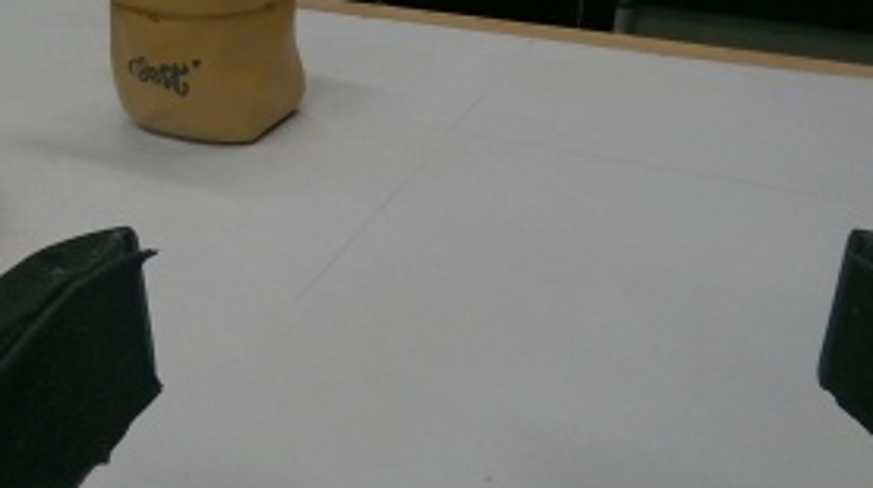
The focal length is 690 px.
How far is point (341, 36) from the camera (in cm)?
43.9
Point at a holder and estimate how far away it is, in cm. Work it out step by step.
Pixel: (206, 36)
Endpoints: (110, 41), (293, 33)
Span in the image = √((293 - 110)² + (41 - 33)²) = 183 px
Physical span ≈ 7.7 cm
Depth = focal length · physical span / span in the image = 690 · 7.7 / 183 = 29.0 cm
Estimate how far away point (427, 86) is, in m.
0.366
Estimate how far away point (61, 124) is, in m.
0.324
